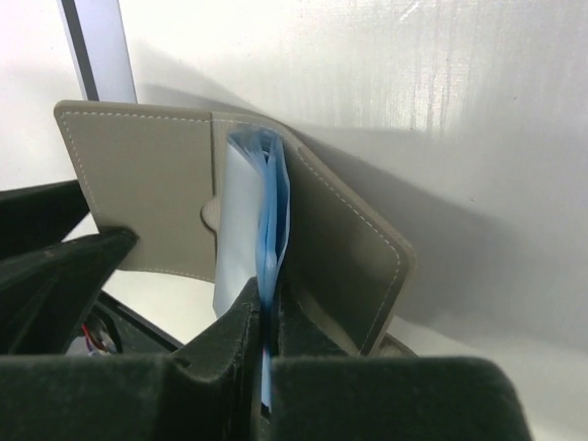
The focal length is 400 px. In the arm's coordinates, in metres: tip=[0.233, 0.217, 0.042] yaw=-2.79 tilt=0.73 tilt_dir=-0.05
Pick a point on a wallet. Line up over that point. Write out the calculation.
Wallet: pixel (149, 161)
Spot straight below the gripper: (297, 265)
Gap right in the image ~ -0.061 m
Gap up in the image ~ 0.035 m
Image right, in the arm's axes = (cos(yaw), sin(yaw)) = (cos(-2.79), sin(-2.79)) = (-0.939, -0.344)
Image up, in the arm's axes = (-sin(yaw), cos(yaw)) = (0.344, -0.939)
Move = gap right * image right + gap up * image up = -0.061 * (-0.939, -0.344) + 0.035 * (0.344, -0.939) = (0.069, -0.012) m
Goal = tip + move = (0.233, 0.217) + (0.069, -0.012) = (0.302, 0.205) m
Distance to move = sqrt(0.069**2 + (-0.012)**2) = 0.070 m
Already lined up (within 0.02 m)? 0.070 >= 0.02, so no
